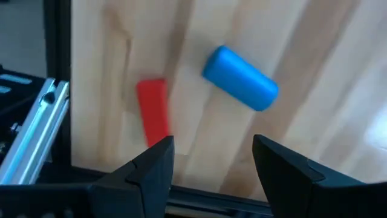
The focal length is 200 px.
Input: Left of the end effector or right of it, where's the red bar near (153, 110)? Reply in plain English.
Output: Easy: left.
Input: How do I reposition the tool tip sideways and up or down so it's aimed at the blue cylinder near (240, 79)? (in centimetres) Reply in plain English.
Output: Adjust 2.6 cm right and 2.2 cm up.
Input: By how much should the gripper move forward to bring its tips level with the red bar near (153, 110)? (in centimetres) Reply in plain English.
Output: Looks like 8.3 cm.
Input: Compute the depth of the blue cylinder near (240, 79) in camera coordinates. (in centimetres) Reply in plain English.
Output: It's roughly 16.5 cm from the lens.
